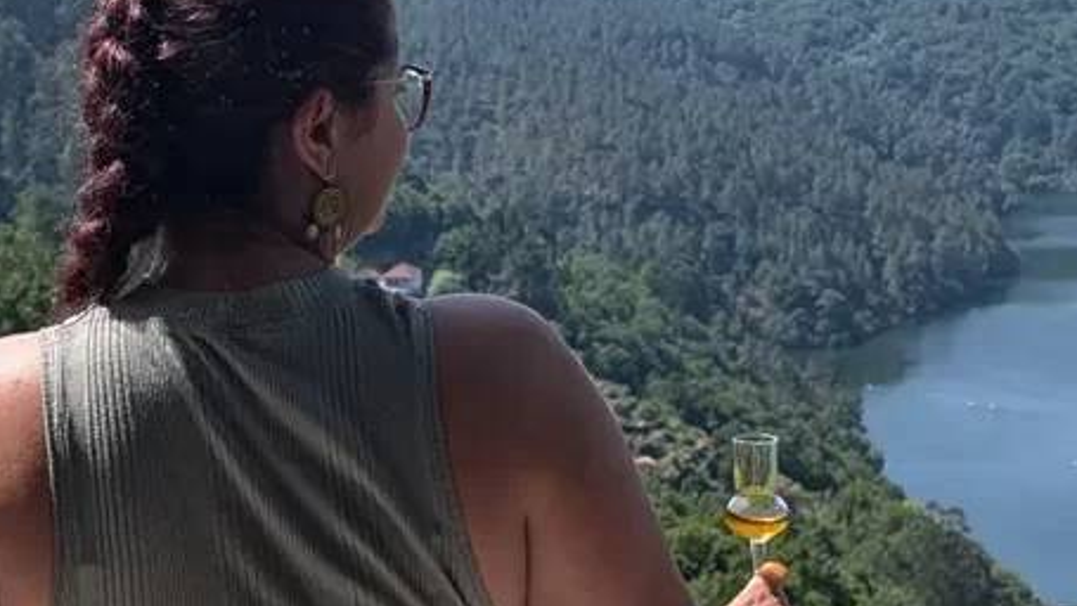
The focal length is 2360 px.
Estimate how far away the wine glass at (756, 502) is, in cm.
146.3
